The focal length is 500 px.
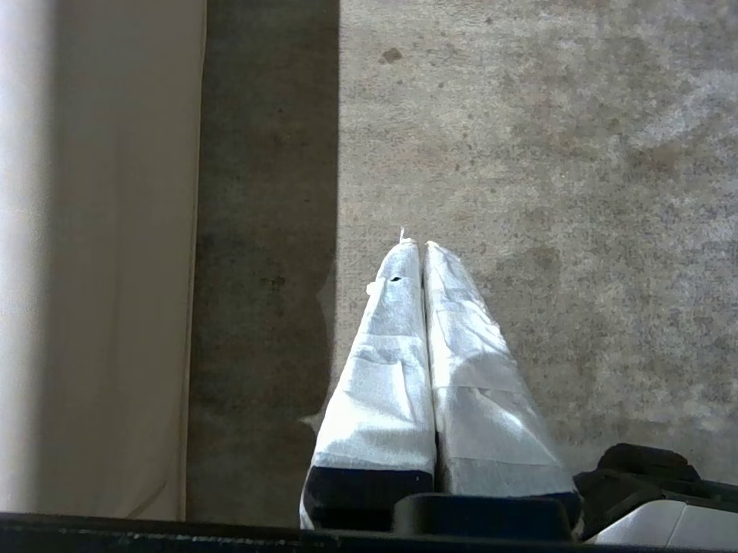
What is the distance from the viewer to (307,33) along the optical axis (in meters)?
0.660

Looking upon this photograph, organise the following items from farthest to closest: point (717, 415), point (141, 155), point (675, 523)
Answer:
1. point (717, 415)
2. point (675, 523)
3. point (141, 155)

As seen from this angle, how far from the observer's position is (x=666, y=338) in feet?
2.083

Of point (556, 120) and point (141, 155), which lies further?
point (556, 120)

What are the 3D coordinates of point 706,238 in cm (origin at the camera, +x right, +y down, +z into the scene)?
(44.3, -5.0, 64.9)

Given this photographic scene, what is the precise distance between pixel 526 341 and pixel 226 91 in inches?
19.70

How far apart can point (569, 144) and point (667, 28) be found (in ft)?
0.721

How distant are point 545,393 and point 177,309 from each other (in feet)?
1.488

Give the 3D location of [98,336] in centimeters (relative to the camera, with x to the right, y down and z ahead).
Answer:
(-14.0, 3.1, 25.6)

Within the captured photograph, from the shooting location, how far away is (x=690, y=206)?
0.653m

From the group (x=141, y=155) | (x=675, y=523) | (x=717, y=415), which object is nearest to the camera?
(x=141, y=155)

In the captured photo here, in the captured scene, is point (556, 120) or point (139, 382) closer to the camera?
point (139, 382)

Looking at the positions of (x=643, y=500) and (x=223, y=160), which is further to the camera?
(x=223, y=160)

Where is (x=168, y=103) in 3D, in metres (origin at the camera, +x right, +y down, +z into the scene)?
(-0.142, -0.122, 0.354)

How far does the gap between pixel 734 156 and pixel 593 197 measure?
20.5 centimetres

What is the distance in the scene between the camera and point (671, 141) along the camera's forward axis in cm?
66.1

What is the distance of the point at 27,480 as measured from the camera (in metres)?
0.205

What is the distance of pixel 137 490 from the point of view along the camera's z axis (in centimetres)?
31.8

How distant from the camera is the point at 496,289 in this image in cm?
63.3

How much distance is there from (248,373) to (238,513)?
16.6 centimetres

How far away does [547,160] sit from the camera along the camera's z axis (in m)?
0.653

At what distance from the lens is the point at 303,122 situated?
25.48 inches

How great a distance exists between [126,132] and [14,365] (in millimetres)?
147
